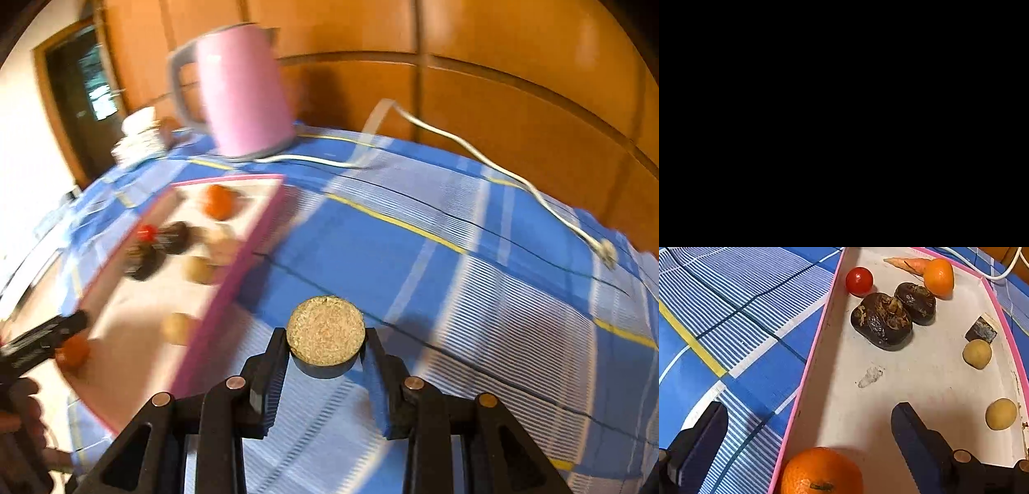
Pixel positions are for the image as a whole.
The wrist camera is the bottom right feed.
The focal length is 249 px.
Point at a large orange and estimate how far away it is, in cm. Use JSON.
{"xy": [821, 485], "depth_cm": 8.6}
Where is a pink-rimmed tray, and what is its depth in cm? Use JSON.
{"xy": [1008, 333], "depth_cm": 19.4}
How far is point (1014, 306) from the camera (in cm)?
29.8
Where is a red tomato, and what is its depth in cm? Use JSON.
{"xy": [859, 280], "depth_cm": 21.3}
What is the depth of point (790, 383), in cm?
15.7
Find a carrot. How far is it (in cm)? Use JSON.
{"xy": [908, 264], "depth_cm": 26.6}
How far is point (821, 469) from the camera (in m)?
0.092
